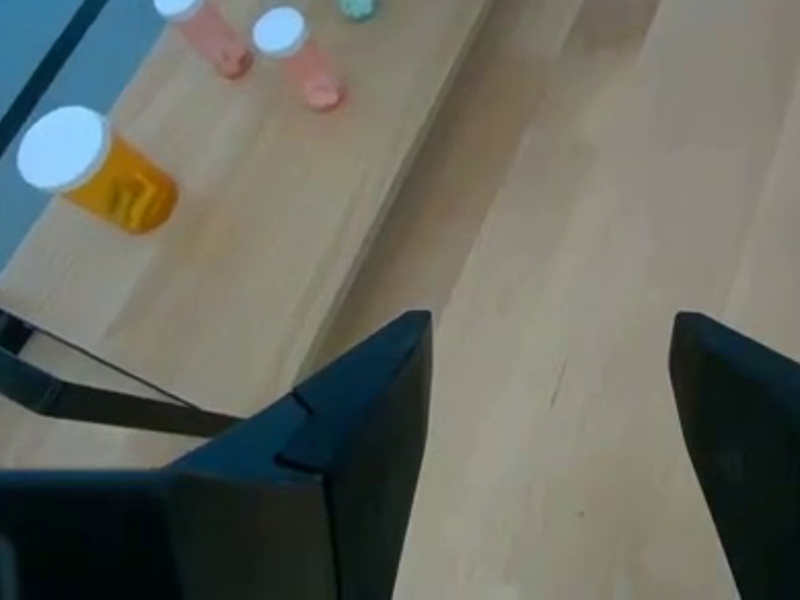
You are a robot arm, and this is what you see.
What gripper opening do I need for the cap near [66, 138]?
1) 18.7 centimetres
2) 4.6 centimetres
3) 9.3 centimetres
2)
